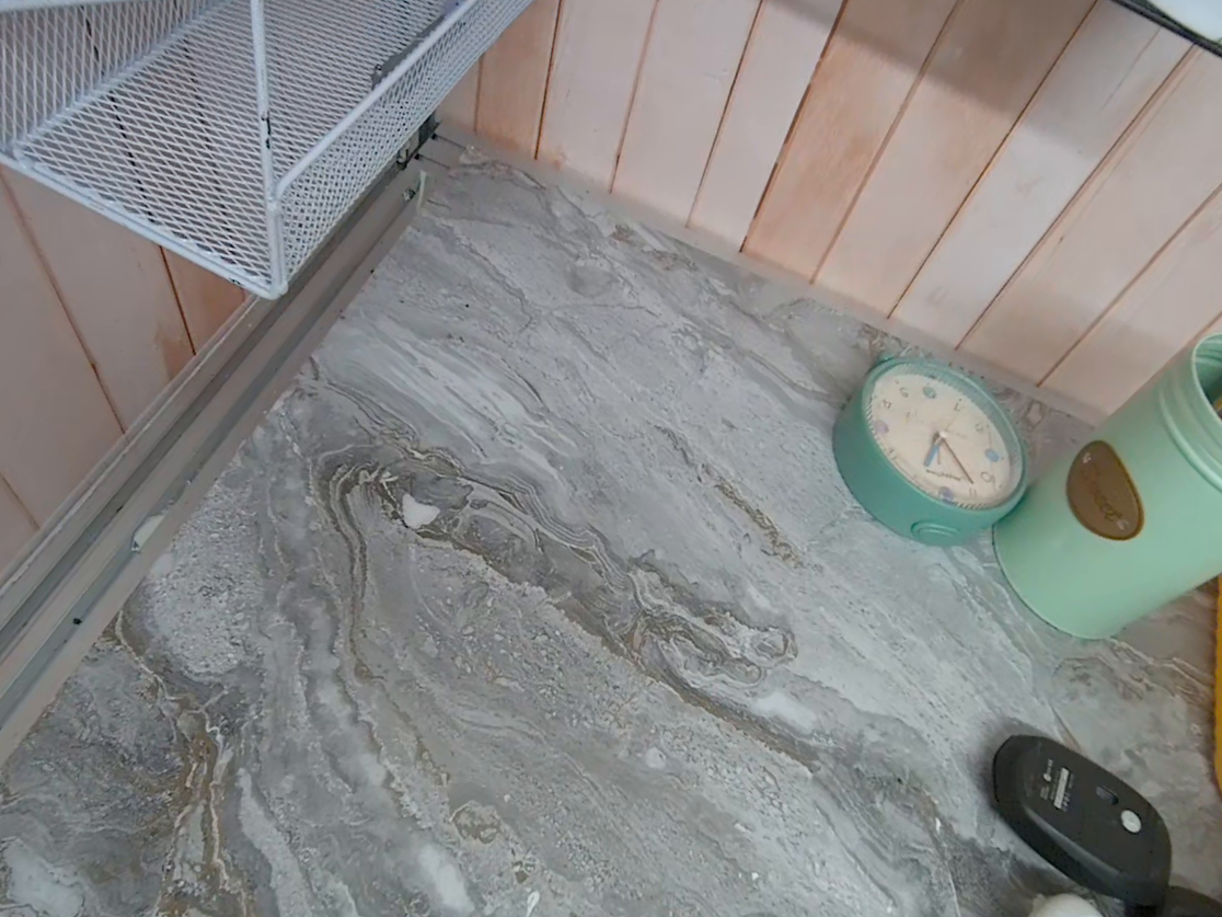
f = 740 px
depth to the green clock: 18.9 inches
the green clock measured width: 4.5 inches
